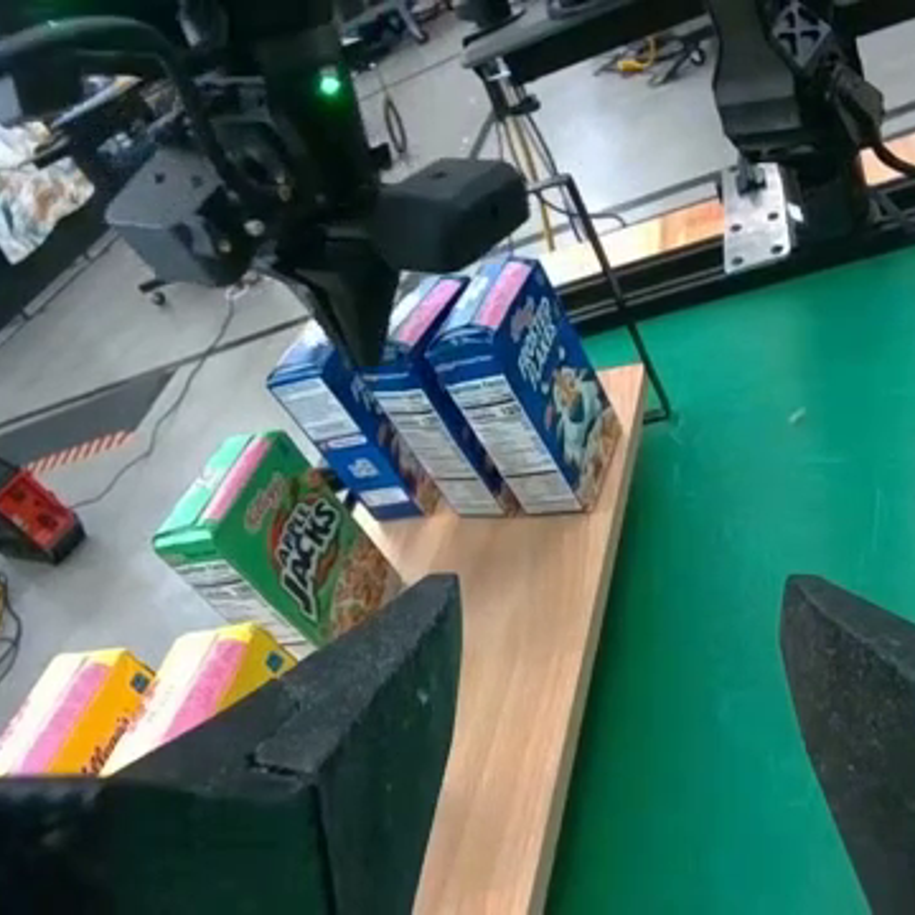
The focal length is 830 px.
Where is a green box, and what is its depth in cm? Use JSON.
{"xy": [263, 542], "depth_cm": 38.9}
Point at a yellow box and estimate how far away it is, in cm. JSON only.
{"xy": [222, 662], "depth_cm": 28.9}
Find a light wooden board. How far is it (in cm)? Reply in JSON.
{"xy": [532, 562], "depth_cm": 44.4}
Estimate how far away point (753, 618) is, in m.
0.41
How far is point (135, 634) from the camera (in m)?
2.17
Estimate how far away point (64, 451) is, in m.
3.31
